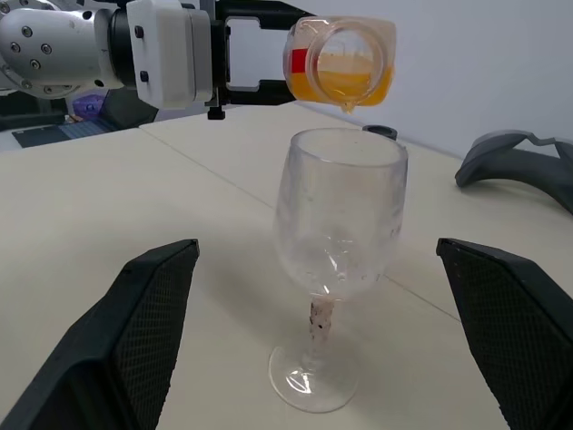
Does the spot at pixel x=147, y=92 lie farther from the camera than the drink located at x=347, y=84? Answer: yes
